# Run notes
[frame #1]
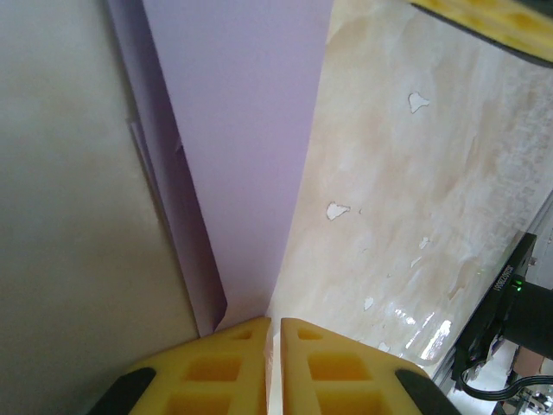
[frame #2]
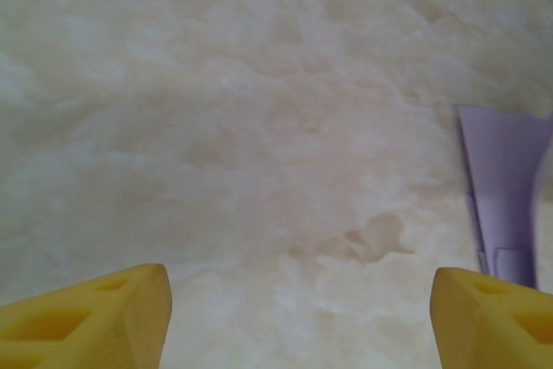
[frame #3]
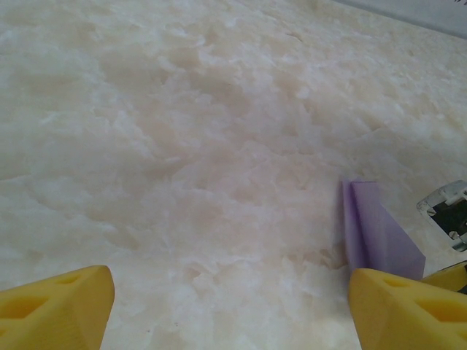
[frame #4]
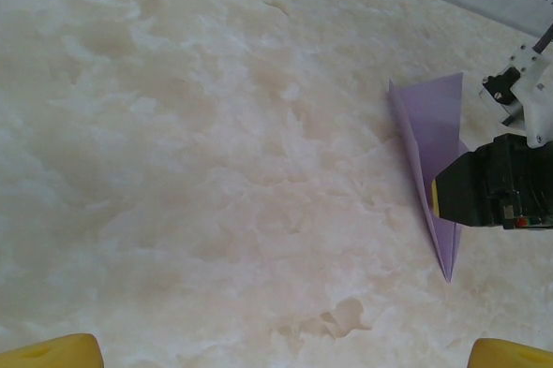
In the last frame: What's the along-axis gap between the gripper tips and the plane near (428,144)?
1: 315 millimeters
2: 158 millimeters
1
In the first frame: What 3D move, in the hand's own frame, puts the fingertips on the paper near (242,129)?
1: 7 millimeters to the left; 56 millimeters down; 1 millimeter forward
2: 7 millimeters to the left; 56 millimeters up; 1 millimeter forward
2
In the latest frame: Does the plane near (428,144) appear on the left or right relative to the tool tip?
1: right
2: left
1
